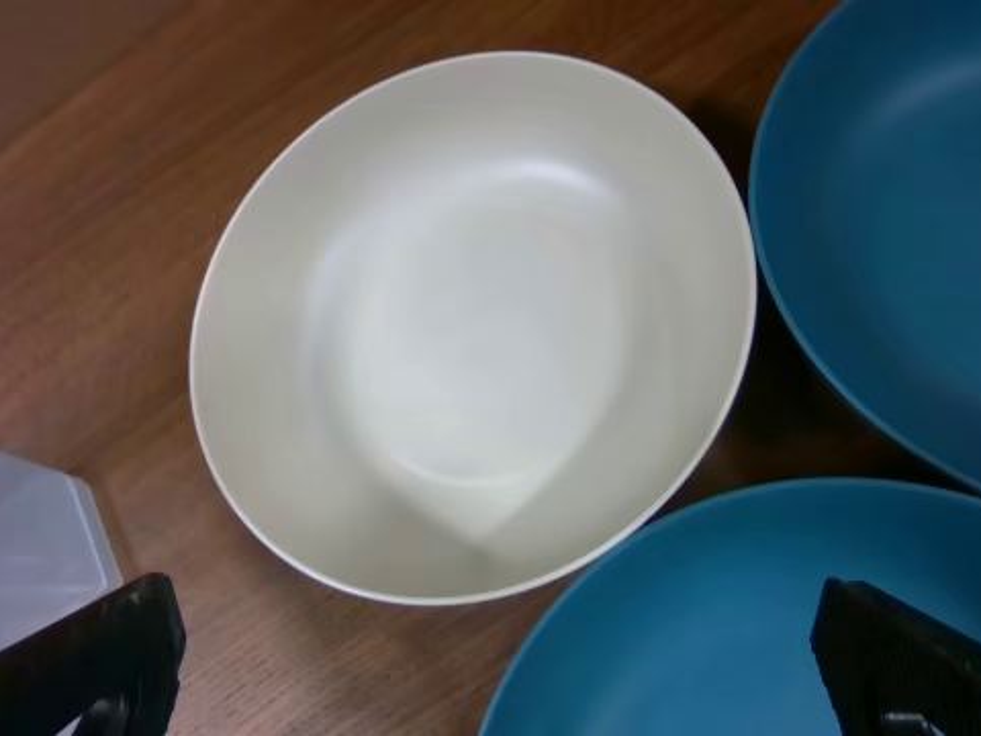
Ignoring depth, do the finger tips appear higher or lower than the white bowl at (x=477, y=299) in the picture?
Lower.
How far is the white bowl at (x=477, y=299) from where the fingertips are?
Around 194 mm.
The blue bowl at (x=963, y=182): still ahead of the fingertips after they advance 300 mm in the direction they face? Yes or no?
No.
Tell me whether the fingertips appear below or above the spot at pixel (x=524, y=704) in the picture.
Above.
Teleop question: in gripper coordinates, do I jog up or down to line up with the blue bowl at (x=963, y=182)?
Up.
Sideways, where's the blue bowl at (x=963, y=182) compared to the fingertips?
Right: 164 mm.
